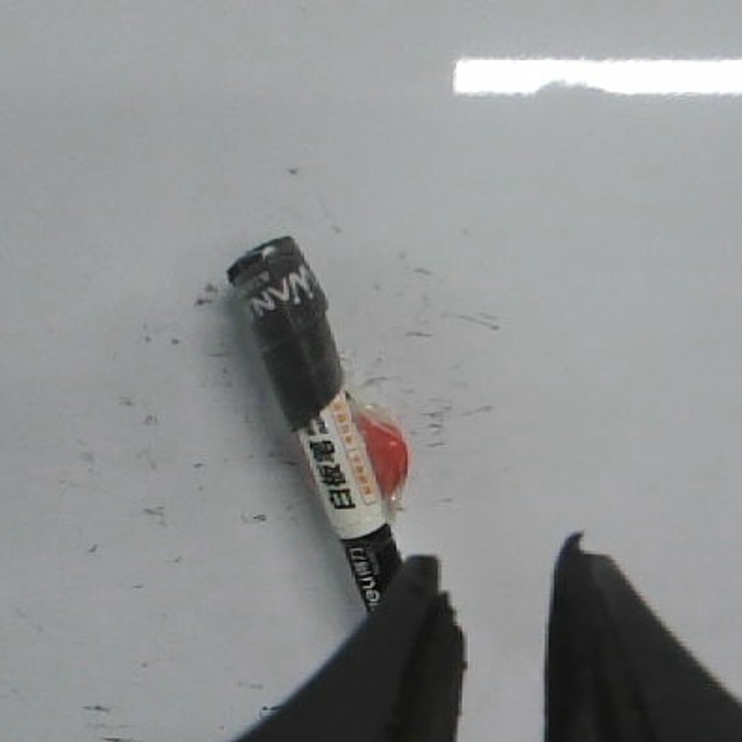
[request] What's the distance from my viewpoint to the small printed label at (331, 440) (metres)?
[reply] 0.246 m
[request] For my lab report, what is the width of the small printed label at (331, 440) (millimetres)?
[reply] 15 mm
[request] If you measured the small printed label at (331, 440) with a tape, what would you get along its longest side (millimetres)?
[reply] 36 mm
